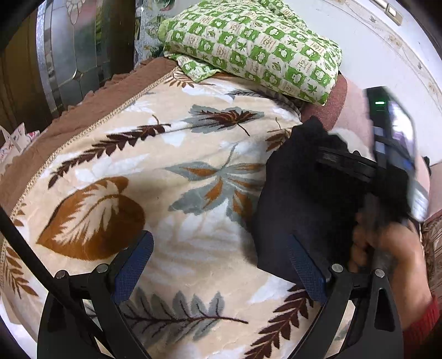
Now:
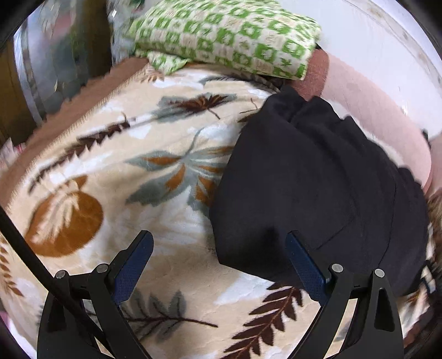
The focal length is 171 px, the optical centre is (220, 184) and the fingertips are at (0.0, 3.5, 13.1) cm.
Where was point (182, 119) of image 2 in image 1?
[214, 131]
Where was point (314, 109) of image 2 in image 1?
[336, 142]
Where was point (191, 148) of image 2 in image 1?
[227, 162]
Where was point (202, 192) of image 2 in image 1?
[238, 205]
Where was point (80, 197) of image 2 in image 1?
[121, 200]
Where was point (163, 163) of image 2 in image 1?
[203, 174]
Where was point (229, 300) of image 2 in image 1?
[258, 300]
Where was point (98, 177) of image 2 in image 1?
[139, 182]
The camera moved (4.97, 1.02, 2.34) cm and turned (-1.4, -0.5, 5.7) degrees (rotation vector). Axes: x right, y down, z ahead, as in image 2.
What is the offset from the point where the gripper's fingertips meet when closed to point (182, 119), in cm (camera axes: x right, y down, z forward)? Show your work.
Same point in image 1: (214, 131)
Lens distortion: too large to triangulate
Estimated depth ≈ 27.7 cm
Right of the camera ≈ -6.6 cm
Down from the camera ≈ -11.3 cm
Offset = (right, down, depth) - fingertips = (-6.6, -11.3, 27.7) - (0.0, 3.5, 13.1) = (-6.6, -14.8, 14.6) cm
Between the fingers? no
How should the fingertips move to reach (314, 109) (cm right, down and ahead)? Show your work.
Same point in image 1: (336, 142)
Lens distortion: too large to triangulate
Estimated depth ≈ 18.4 cm
Right of the camera ≈ 12.4 cm
Down from the camera ≈ -9.9 cm
Offset = (right, down, depth) - fingertips = (12.4, -9.9, 18.4) - (0.0, 3.5, 13.1) = (12.4, -13.4, 5.3) cm
Between the fingers? no
